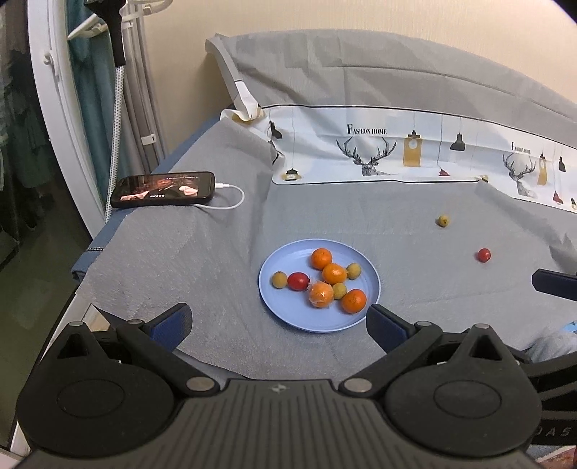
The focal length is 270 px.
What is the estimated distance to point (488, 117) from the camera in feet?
2.02

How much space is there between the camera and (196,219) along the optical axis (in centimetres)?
35.8

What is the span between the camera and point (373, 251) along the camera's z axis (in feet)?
1.69

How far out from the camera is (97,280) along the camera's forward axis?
0.815ft

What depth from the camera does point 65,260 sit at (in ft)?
2.77

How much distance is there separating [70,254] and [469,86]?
5.286 ft

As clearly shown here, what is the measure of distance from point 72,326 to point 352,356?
14.04 inches

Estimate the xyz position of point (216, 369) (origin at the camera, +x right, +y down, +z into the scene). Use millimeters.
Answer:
(-74, 144, 270)

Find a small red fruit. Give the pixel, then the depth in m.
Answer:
(483,254), 0.462 m

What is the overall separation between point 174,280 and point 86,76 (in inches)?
34.27

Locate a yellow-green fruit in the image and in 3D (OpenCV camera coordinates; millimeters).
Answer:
[444,221], at (387, -47, 556)

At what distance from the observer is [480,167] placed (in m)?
0.72

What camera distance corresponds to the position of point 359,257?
0.47 m

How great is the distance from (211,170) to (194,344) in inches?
11.88

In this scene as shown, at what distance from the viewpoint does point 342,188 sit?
691mm

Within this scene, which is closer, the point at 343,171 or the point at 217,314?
the point at 217,314

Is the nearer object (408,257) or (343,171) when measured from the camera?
(408,257)

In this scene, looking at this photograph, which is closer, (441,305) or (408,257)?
(441,305)

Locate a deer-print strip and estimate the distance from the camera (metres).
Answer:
[371, 152], 0.764 metres

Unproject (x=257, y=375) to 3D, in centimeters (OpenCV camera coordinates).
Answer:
(-3.0, 16.2, 29.4)
